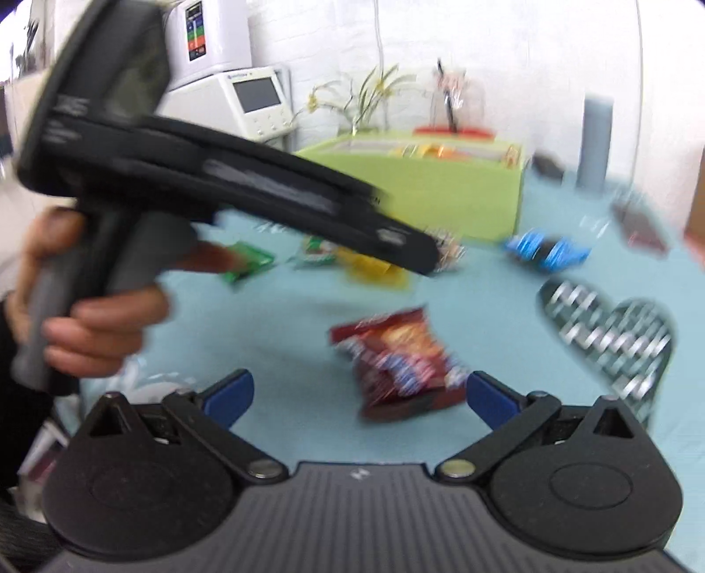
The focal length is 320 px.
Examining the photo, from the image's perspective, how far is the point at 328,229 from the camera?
0.327 ft

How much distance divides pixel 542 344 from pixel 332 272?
203 millimetres

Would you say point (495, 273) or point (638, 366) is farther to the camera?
point (495, 273)

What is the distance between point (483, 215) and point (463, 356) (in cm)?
17.0

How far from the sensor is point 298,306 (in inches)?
11.07

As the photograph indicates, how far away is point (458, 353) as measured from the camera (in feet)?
0.732

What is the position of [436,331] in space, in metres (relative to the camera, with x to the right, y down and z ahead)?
(0.056, 0.029, 0.243)

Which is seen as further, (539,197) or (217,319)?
(539,197)

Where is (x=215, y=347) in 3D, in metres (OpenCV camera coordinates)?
(-0.120, 0.044, 0.247)

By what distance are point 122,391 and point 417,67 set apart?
86.5 centimetres

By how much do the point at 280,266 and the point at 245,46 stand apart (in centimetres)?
79.7

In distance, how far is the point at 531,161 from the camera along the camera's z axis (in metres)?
0.678

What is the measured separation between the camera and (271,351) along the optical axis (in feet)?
0.786

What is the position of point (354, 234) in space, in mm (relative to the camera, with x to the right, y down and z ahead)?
(-2, -19, 104)

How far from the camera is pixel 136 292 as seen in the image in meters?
0.113

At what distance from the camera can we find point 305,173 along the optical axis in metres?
0.091

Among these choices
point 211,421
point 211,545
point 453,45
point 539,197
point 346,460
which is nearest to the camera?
point 211,545

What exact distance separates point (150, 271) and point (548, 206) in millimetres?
506

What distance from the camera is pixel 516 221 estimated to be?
0.309 metres

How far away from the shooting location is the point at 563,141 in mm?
628

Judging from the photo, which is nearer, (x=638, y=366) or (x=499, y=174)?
(x=638, y=366)

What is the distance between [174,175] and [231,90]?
80.8 centimetres

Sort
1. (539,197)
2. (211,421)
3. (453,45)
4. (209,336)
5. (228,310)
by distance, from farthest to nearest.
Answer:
(453,45), (539,197), (228,310), (209,336), (211,421)
